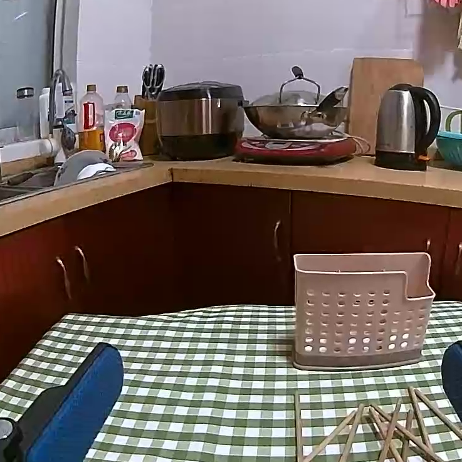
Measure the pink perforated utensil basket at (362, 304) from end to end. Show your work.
Physical size ~ 15.5 cm
Edges: (363, 253), (364, 367)
Apparent size = sqrt((364 - 363)**2 + (367 - 253)**2) = 114 px
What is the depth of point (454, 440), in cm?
35.8
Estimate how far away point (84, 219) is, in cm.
75.4
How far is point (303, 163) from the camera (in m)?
1.007
